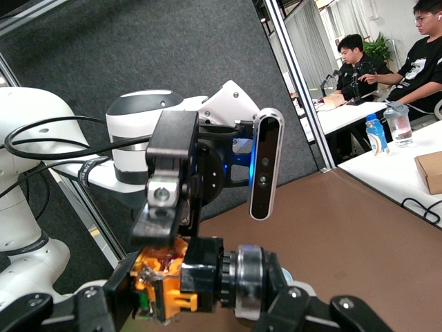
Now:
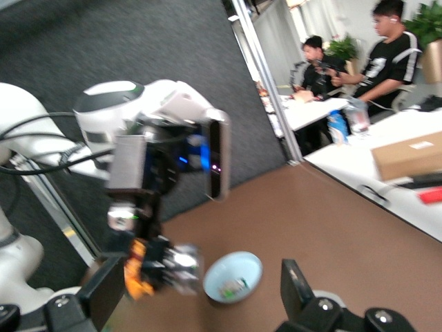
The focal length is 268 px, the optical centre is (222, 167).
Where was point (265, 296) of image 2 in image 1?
hidden
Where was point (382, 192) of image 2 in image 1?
[432, 207]
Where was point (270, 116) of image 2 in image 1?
[301, 120]
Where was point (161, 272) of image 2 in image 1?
moved
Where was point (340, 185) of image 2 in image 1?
[381, 197]
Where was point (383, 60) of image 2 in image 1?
[423, 61]
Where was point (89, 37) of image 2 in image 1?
[120, 41]
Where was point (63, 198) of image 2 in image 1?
[91, 201]
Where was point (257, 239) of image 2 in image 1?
[289, 252]
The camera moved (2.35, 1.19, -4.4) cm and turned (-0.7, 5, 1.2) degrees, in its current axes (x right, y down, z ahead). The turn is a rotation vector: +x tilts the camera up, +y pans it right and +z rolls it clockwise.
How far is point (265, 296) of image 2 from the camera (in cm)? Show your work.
In image 1: hidden, so can't triangulate
Estimated depth ≈ 69.8 cm
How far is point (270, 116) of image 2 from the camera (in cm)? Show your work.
In image 1: (301, 120)
Lens distortion: small
Without the rotation = (301, 120) rotated by (0.7, -5, -1.2) degrees = (275, 116)
Disparity in x = 275 - 270 = 5 px, too small to triangulate
Estimated depth ≈ 141.3 cm
